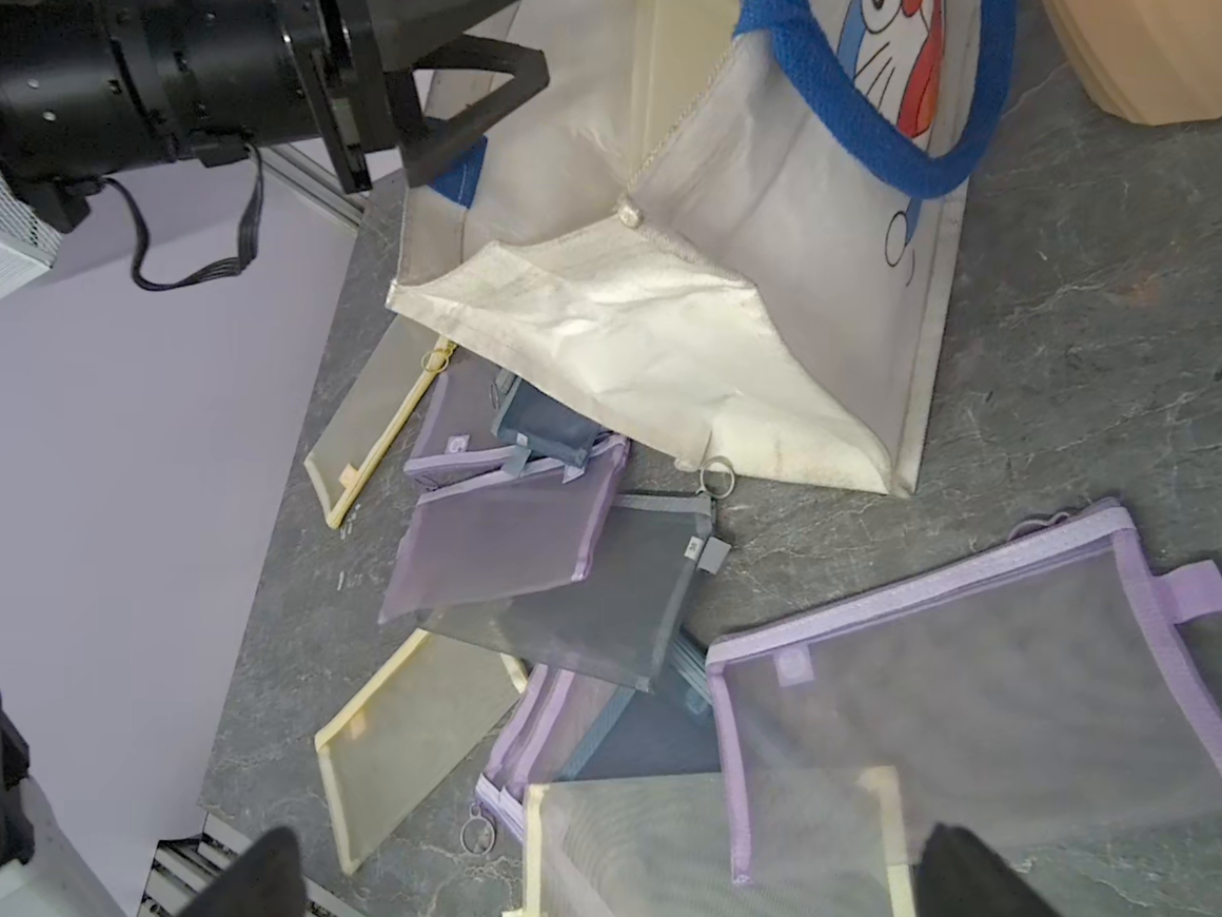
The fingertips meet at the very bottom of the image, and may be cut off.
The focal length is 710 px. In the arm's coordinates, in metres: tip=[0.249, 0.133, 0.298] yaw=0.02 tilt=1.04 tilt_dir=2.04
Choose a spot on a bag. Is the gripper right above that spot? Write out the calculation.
Bag: at (1007, 675)
Spot straight below the gripper: (1015, 837)
Offset right in the image ≈ 0.010 m
Offset up in the image ≈ 0.063 m
Image right, in the arm's axes = (cos(yaw), sin(yaw)) = (cos(0.02), sin(0.02)) = (1.000, 0.020)
Image up, in the arm's axes = (-sin(yaw), cos(yaw)) = (-0.020, 1.000)
Move = offset right × image right + offset up × image up = 0.010 × (1.000, 0.020) + 0.063 × (-0.020, 1.000) = (0.009, 0.063) m
Target = tip + move = (0.249, 0.133) + (0.009, 0.063) = (0.258, 0.196) m
Distance to move = √(0.009² + 0.063²) = 0.064 m
Lined up (within 0.02 m)? 0.064 ≥ 0.02, so no
